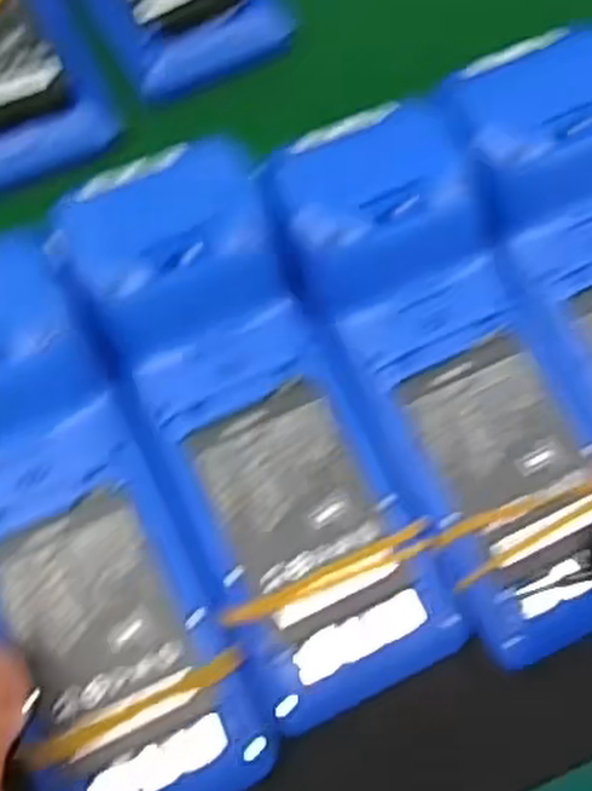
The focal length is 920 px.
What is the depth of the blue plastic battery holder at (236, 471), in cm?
34.5
